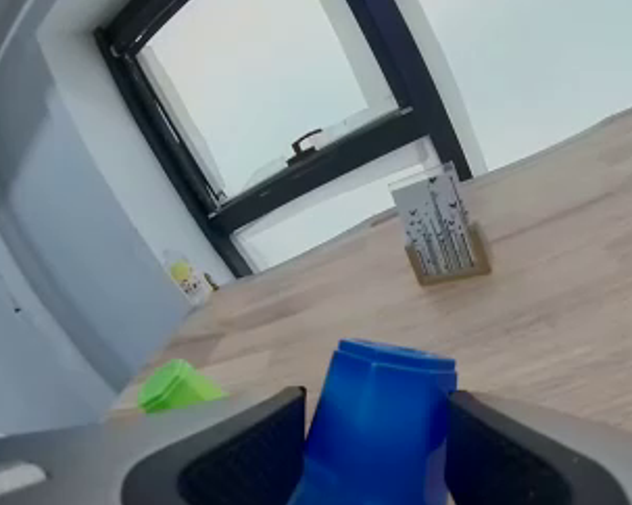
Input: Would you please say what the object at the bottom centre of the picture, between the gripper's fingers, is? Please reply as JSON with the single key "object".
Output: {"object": "cup"}
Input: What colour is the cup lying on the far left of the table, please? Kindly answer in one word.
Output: Green
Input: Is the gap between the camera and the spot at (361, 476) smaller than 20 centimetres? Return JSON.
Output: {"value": true}
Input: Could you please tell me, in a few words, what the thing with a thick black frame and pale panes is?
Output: A window
